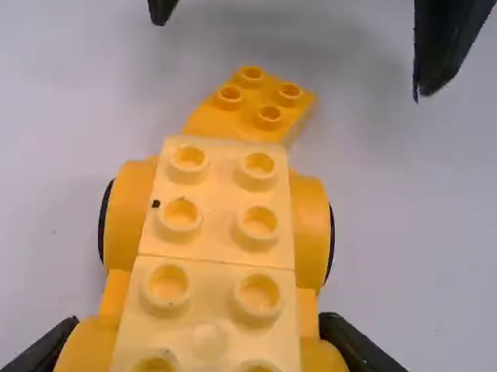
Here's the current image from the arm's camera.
[request] Tell me the gap between the fingertips and the wheels @ (310, 220).
Options: 1.0 cm | 7.9 cm | 4.0 cm | 2.0 cm
[reply] 4.0 cm
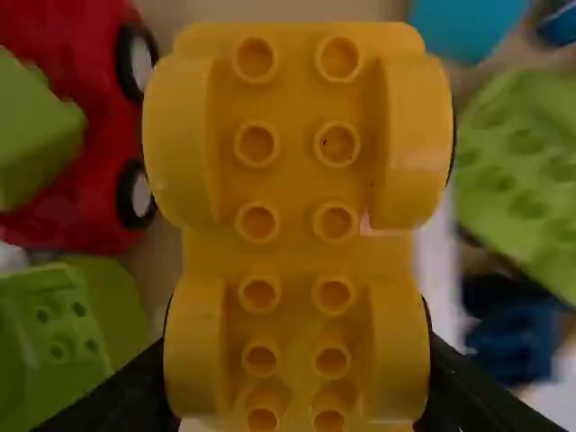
[request] Tell me the gap between the fingertips and the light-green studded plastic brick @ (532, 180).
Options: 17.4 cm | 9.3 cm
[reply] 9.3 cm
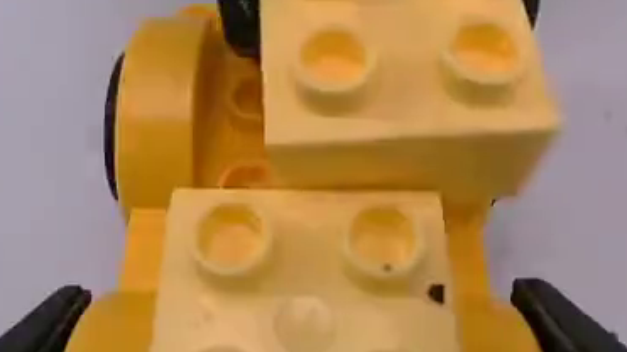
[request] Tell me the gap between the fingertips and the four-stud yellow block.
Options: 4.4 cm | 0.7 cm | 1.3 cm | 2.4 cm
[reply] 4.4 cm
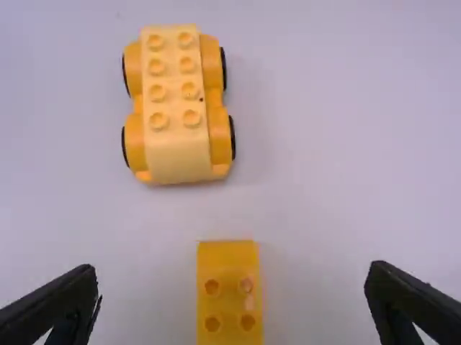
[request] Tell me the gap between the fingertips and the small yellow block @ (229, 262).
Options: 6.8 cm | 11.2 cm | 18.3 cm | 4.2 cm
[reply] 4.2 cm
